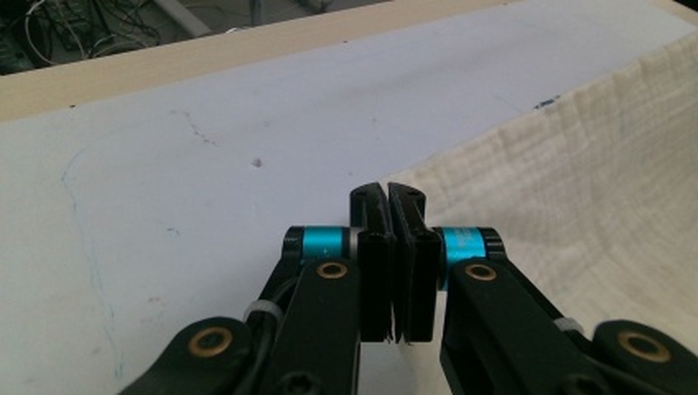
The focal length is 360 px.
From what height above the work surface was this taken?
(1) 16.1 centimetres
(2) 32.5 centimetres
1
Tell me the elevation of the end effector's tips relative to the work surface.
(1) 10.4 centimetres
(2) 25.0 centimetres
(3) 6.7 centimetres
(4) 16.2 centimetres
3
